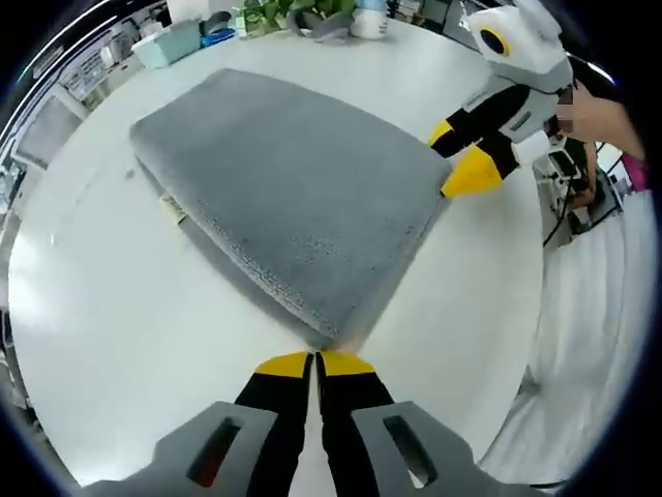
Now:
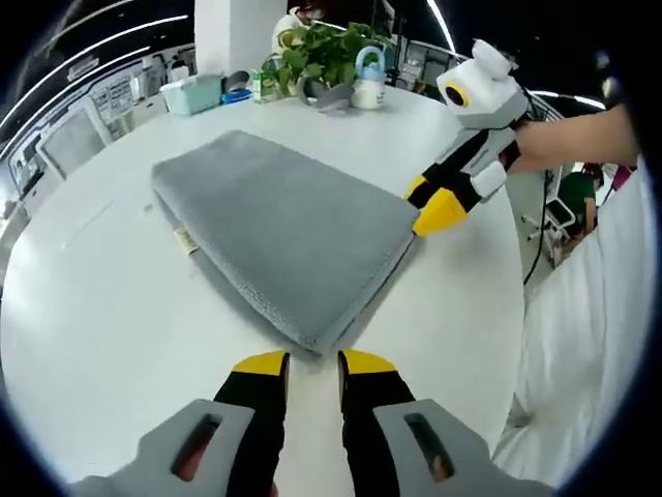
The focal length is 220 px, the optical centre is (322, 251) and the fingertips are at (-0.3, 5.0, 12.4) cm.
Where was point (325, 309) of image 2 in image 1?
[348, 284]
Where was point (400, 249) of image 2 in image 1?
[428, 212]
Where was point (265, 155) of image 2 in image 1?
[260, 93]
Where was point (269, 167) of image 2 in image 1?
[266, 106]
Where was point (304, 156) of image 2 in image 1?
[306, 90]
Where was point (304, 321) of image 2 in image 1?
[325, 305]
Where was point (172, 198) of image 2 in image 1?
[153, 158]
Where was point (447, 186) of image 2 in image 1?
[483, 148]
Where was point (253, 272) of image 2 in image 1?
[257, 247]
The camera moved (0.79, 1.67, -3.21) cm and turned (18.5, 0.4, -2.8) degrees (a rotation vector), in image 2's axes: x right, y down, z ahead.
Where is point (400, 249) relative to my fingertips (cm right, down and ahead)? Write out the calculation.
In image 1: (428, 212)
Lens distortion: too large to triangulate
Estimated depth ≈ 18.2 cm
Right of the camera ≈ 6.8 cm
Down from the camera ≈ -0.2 cm
From the fingertips = (right, down, depth) - fingertips = (6.8, -0.2, 18.2) - (-0.3, 5.0, 12.4) = (7.1, -5.2, 5.8) cm
Would the fingertips close on that exact spot? no
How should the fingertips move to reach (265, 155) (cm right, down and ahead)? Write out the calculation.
In image 1: (260, 93)
Lens distortion: too large to triangulate
Estimated depth ≈ 27.3 cm
Right of the camera ≈ -7.7 cm
Down from the camera ≈ -13.1 cm
From the fingertips = (right, down, depth) - fingertips = (-7.7, -13.1, 27.3) - (-0.3, 5.0, 12.4) = (-7.4, -18.1, 14.9) cm
Would the fingertips close on that exact spot? no
